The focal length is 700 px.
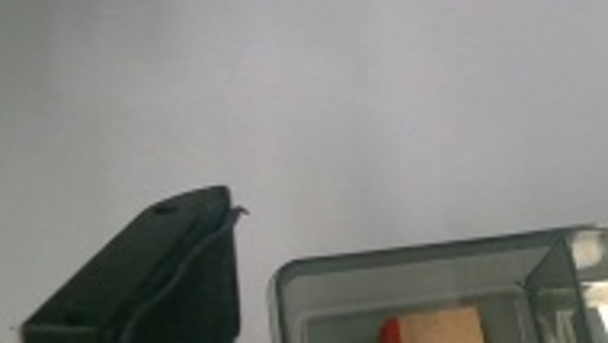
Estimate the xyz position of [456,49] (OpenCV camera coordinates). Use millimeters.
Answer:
(49, -39, 219)

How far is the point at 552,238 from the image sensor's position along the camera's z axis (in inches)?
5.94

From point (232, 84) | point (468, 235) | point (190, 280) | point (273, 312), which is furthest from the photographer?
point (232, 84)

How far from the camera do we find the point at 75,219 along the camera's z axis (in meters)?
0.200

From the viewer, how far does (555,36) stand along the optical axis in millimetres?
219

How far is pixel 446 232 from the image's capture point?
0.635 feet

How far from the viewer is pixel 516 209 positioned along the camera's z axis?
7.69 inches

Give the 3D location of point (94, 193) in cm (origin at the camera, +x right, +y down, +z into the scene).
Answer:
(-5.6, 0.6, 20.3)

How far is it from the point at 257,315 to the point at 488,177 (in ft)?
0.250

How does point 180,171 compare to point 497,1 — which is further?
point 497,1

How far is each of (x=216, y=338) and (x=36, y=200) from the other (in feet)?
0.433

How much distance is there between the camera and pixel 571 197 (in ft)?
0.644

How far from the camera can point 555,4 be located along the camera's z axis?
0.736ft

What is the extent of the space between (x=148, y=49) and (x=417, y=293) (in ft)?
0.365

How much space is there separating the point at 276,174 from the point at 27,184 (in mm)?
67

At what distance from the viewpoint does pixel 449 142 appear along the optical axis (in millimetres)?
205

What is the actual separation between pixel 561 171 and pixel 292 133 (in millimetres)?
81

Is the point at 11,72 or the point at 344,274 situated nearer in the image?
the point at 344,274

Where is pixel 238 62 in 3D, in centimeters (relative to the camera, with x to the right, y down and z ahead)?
(-1.9, -3.3, 21.9)

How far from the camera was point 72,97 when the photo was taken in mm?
216

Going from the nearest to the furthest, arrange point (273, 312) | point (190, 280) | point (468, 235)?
1. point (190, 280)
2. point (273, 312)
3. point (468, 235)

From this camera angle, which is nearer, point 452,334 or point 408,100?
point 452,334

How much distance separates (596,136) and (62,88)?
16.0 cm
